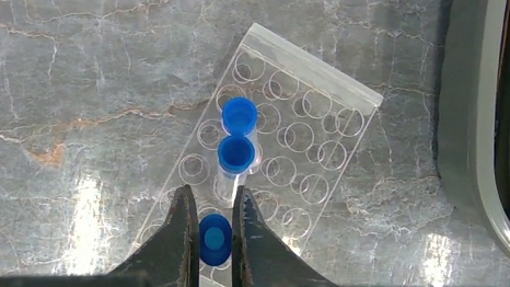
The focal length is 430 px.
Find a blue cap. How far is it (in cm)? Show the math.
Location: (215, 227)
Edge pixels: (215, 214), (215, 265)
Span in pixels = 265 - 214 = 51 px
Physical span: about 1.5 cm
Distance from the camera = focal length * physical span / span in pixels = 430 * 1.5 / 51 = 12.6 cm
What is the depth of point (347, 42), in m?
0.247
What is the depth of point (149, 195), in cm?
23.4
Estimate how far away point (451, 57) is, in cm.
23.0
